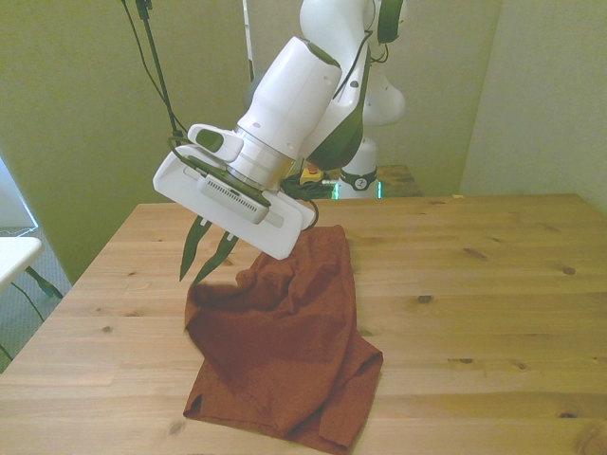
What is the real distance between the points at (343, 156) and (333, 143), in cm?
2.7
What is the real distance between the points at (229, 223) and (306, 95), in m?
0.186
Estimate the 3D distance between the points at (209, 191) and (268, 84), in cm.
15.0
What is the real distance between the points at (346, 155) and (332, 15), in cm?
24.2
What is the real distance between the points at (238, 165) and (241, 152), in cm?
1.6
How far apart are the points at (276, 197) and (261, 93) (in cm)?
12.7
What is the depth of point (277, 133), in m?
0.435
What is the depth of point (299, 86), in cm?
42.0
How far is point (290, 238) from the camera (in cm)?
49.1
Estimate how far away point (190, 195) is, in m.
0.473
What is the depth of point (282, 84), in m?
0.422
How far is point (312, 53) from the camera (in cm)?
41.8
